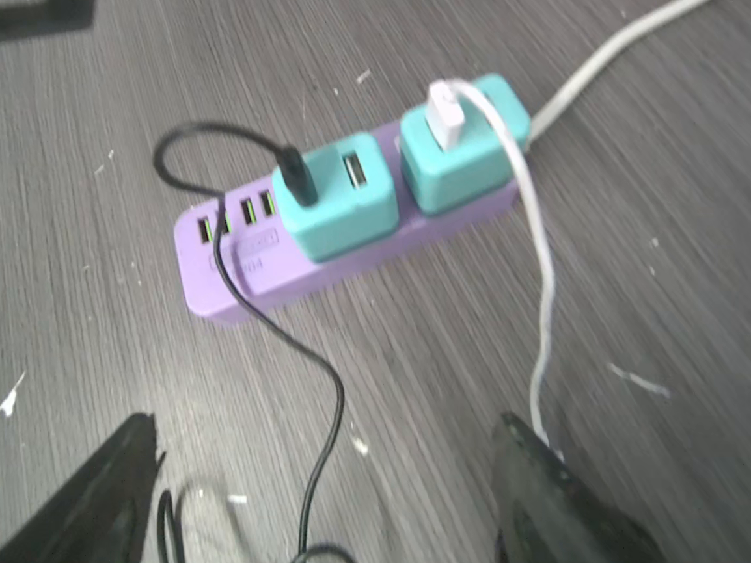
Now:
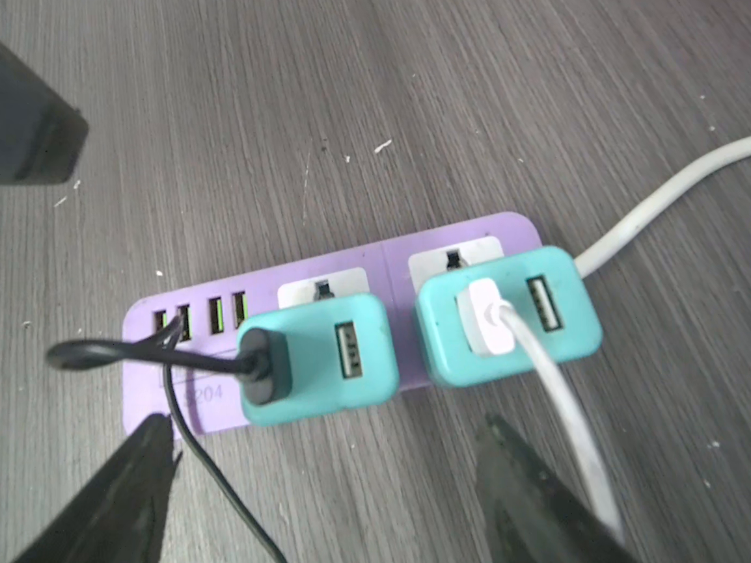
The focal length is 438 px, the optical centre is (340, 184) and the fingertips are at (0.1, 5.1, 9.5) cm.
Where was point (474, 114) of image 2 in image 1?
[434, 38]
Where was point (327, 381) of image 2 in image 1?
[343, 192]
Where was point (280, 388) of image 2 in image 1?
[310, 198]
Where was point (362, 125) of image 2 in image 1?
[343, 63]
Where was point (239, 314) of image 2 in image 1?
[266, 208]
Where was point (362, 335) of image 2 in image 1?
[363, 158]
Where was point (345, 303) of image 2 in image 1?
[349, 142]
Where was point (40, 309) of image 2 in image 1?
[95, 255]
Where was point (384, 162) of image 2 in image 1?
[366, 88]
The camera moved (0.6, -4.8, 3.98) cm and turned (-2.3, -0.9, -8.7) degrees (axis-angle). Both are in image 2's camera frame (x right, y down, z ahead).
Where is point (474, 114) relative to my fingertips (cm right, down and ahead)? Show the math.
In image 1: (434, 38)
Lens distortion: small, but non-square pixels can throw off triangulation
Depth ≈ 20.8 cm
Right of the camera ≈ 6.4 cm
Down from the camera ≈ -3.1 cm
Offset = (right, down, depth) − fingertips = (6.4, -3.1, 20.8) − (0.1, 5.1, 9.5) = (6.3, -8.2, 11.3) cm
Between the fingers? no
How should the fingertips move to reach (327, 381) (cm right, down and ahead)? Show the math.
In image 1: (343, 192)
Lens distortion: small
Without the rotation = (343, 192) rotated by (2.3, 0.9, 8.7) degrees = (350, 175)
Parallax in y = 175 − 381 = -206 px
Pixels from centre = 175 − 184 = -9 px
Depth = (focal length × move down − pixels from centre × move ahead) ÷ parallax = (438 × (-4.8) − (-9) × 3.98) ÷ (-206) = (-2102.4 − (-35.82)) ÷ (-206) = -2066.58 ÷ (-206) = 10.0 cm
Right of the camera ≈ -0.3 cm
Down from the camera ≈ 4.2 cm
Offset = (right, down, depth) − fingertips = (-0.3, 4.2, 10.0) − (0.1, 5.1, 9.5) = (-0.4, -0.9, 0.5) cm
Between the fingers? maybe
